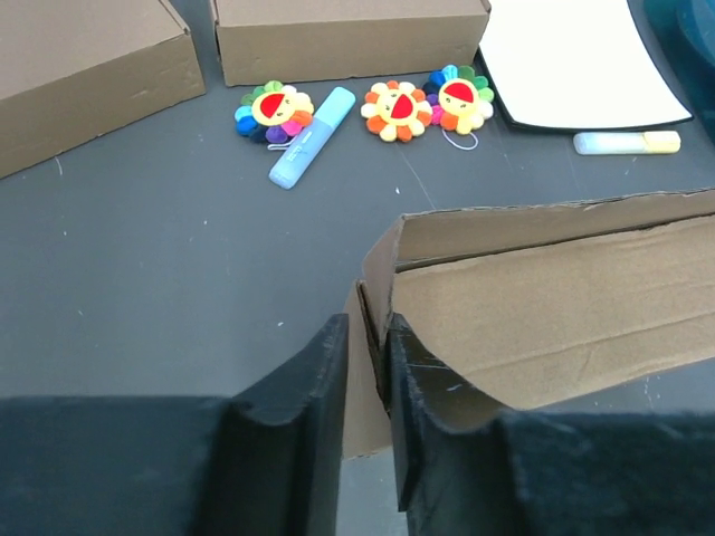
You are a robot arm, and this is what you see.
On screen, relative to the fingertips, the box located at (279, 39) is higher.
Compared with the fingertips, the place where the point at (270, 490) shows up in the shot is lower.
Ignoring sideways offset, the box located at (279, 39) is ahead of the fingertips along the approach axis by 32 centimeters.
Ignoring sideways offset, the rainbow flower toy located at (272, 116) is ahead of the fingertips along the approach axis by 27 centimeters.
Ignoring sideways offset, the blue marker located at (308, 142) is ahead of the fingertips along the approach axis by 25 centimeters.
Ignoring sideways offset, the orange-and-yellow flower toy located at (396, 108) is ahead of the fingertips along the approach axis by 30 centimeters.
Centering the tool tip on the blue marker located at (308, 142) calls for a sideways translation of 5 centimeters to the left.
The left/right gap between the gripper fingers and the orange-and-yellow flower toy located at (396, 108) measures 3 centimeters to the right.
